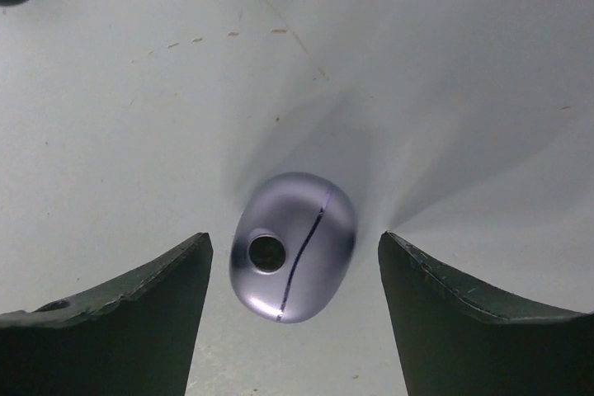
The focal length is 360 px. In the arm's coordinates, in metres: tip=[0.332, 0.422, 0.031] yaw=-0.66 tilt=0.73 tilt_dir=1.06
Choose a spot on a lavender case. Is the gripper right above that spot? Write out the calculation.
Lavender case: at (293, 246)
Spot straight below the gripper: (294, 240)
Error right in the picture: about 0.002 m
Error up in the picture: about 0.002 m
Picture right, in the arm's axes = (cos(yaw), sin(yaw)) = (cos(-0.66), sin(-0.66)) = (0.790, -0.613)
Picture up, in the arm's axes = (-sin(yaw), cos(yaw)) = (0.613, 0.790)
Move = error right * picture right + error up * picture up = 0.002 * (0.790, -0.613) + 0.002 * (0.613, 0.790) = (0.003, 0.000) m
Target = tip + move = (0.332, 0.422) + (0.003, 0.000) = (0.335, 0.422) m
Length of the move = sqrt(0.003^2 + 0.000^2) = 0.003 m
Lined up (within 0.02 m)? 0.003 < 0.02, so yes
